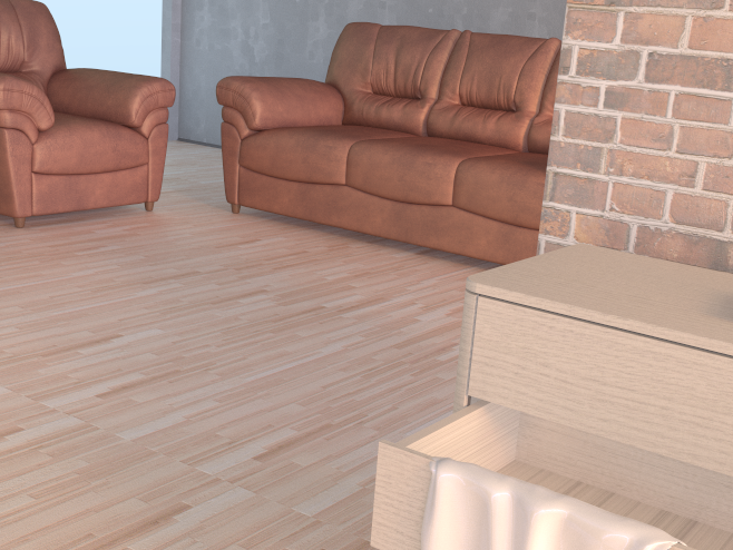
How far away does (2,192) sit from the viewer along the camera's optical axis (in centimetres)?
416

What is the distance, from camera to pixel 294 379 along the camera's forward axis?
268cm

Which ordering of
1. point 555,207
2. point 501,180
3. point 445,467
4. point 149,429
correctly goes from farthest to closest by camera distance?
point 501,180, point 149,429, point 555,207, point 445,467

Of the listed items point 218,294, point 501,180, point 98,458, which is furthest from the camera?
point 501,180

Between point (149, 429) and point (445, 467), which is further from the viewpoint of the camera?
point (149, 429)

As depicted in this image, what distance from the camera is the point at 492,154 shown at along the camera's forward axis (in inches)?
170

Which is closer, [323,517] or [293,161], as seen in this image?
[323,517]

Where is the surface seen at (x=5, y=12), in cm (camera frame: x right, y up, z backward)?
(-168, 122, -474)

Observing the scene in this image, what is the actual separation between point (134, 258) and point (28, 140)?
74 centimetres

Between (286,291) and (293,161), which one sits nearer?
(286,291)

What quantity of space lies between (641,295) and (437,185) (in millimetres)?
2823

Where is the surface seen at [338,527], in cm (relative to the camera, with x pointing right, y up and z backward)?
(-5, -48, -190)

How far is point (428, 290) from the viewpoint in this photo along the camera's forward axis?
3.71m

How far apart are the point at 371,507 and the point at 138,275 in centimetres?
188

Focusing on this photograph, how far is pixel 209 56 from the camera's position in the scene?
7.17 meters

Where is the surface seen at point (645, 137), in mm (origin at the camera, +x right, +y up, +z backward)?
(462, 228, -1616)

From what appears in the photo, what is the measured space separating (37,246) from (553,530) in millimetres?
3245

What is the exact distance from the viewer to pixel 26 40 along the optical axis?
4.76 meters

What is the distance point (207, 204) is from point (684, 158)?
3728 mm

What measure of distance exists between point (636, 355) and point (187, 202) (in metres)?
4.10

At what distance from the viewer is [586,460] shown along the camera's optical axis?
142 cm

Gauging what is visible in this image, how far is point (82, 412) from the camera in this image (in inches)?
92.9

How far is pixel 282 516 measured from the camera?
75.8 inches
